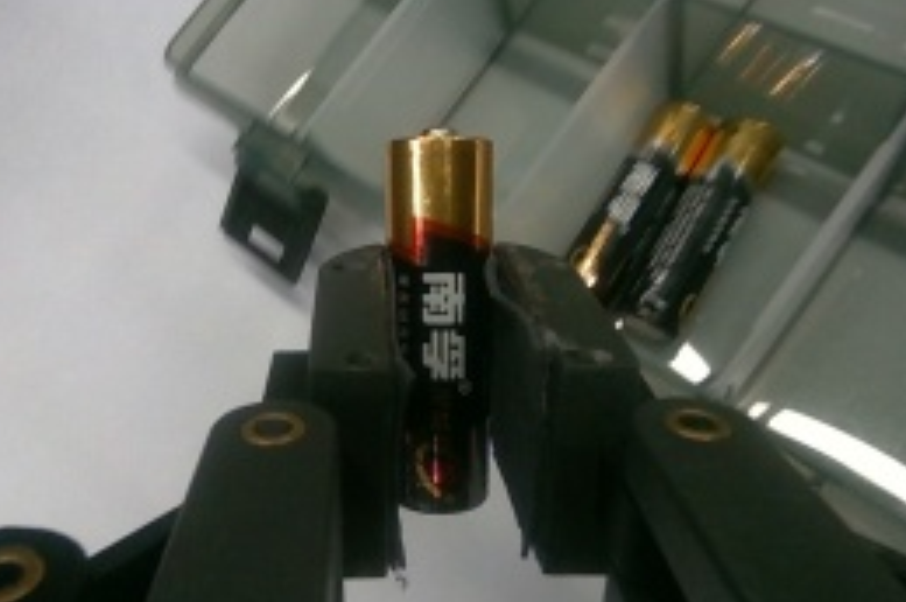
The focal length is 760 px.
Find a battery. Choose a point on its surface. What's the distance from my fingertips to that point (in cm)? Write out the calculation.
Where the fingertips would meet: pixel (443, 373), depth ≈ 11.2 cm
Battery: pixel (439, 180), depth ≈ 8.6 cm
Forward = object depth - fingertip depth = 8.6 - 11.2 = -2.6 cm
Right of the fingertips ≈ -0.3 cm
Down from the fingertips ≈ -2.3 cm
Total distance = √(forward² + right² + down²) = √((-2.6)² + (-0.3)² + (-2.3)²) = 3.5 cm
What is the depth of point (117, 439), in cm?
20.5
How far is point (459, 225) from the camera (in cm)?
8.9
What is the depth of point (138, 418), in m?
0.204
